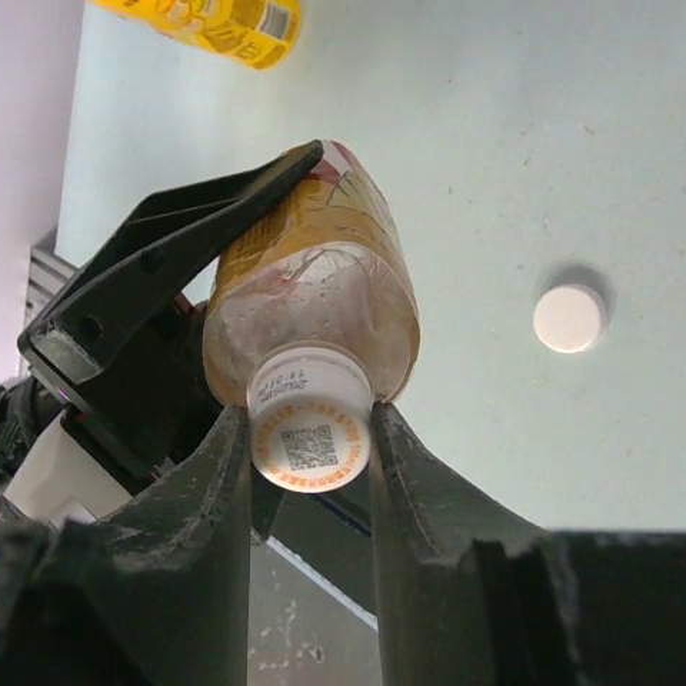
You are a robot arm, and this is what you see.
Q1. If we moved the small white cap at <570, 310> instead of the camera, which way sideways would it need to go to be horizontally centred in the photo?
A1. Left

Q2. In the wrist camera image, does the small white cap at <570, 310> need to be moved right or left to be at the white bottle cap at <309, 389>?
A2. Left

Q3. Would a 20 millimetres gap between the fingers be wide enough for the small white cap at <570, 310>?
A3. No

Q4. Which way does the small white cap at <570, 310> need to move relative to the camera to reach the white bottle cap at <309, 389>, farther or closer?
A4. Closer

